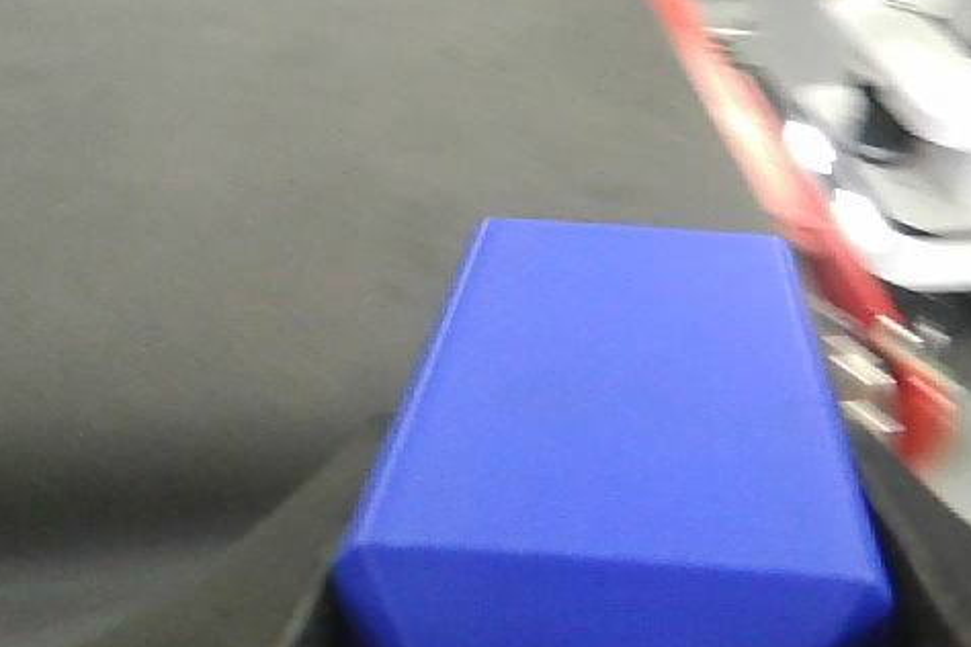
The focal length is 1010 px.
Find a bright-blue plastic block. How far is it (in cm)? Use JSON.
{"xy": [609, 557], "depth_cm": 8.1}
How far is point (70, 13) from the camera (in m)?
0.739
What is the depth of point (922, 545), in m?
0.088
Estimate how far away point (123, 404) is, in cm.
44.7
